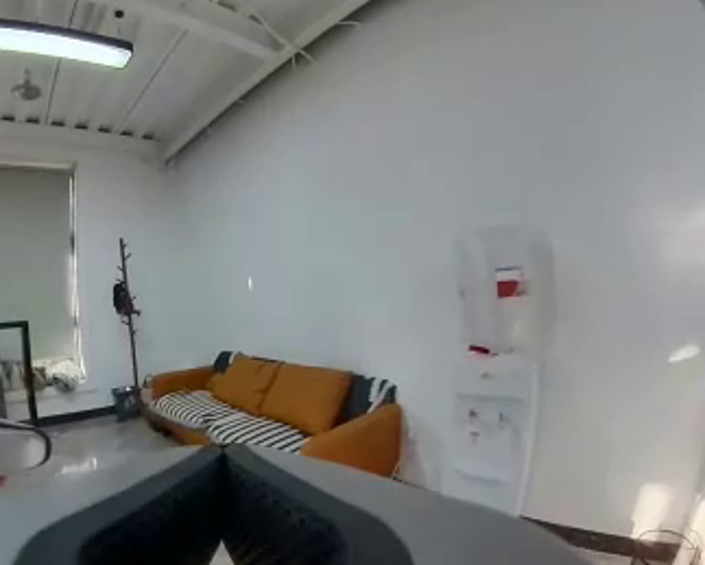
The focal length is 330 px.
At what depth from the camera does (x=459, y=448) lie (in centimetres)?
124.2

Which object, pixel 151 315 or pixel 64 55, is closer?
pixel 64 55

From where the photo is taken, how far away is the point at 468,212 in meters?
1.536

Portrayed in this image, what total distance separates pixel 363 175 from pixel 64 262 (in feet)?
8.951

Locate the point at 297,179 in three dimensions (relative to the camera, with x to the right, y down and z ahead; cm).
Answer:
(-32.9, -67.0, 209.4)

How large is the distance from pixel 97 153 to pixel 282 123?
2.017 metres

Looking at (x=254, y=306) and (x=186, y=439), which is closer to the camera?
(x=186, y=439)

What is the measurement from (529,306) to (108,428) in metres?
3.081

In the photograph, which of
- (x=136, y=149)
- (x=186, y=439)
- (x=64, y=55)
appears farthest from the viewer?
(x=136, y=149)

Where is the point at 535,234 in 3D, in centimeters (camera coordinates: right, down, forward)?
(75.9, -19.2, 138.1)

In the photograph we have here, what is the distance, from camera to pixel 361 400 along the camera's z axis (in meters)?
1.749

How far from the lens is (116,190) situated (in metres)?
2.610

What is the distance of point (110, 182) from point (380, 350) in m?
2.934

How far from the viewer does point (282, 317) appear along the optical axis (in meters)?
2.211

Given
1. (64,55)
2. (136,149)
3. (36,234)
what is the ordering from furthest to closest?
(136,149), (36,234), (64,55)

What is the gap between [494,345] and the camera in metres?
1.252

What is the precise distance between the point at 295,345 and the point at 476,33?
78.82 inches

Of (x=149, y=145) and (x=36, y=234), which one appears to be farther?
(x=149, y=145)

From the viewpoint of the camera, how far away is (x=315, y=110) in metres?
1.987

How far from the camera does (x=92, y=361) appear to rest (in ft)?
7.617

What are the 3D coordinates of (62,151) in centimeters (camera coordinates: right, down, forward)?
(-262.2, -132.6, 217.5)

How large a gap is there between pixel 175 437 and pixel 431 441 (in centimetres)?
183.6

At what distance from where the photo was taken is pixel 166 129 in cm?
275.9
